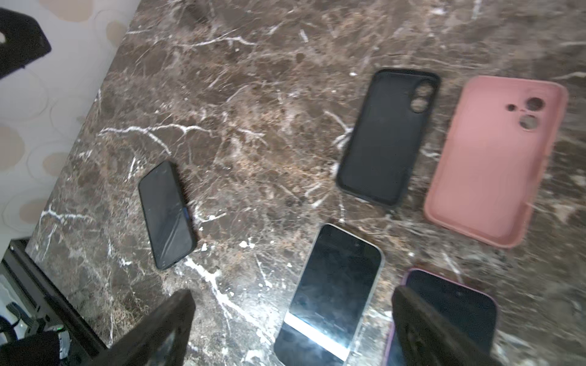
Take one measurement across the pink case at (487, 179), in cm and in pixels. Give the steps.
Actual size: about 15.5 cm
Opposite edges: (469, 236), (520, 79)
Size in pixels = sqrt((520 - 469)^2 + (236 - 79)^2) = 165 px
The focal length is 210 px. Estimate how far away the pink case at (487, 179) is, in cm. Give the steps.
Distance = focal length * actual size / size in pixels = 210 * 15.5 / 165 = 19.7 cm
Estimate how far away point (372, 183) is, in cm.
22.8
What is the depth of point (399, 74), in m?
0.244
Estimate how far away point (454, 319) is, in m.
0.176
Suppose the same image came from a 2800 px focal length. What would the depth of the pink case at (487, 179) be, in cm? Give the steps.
Distance = focal length * actual size / size in pixels = 2800 * 15.5 / 165 = 263.0 cm
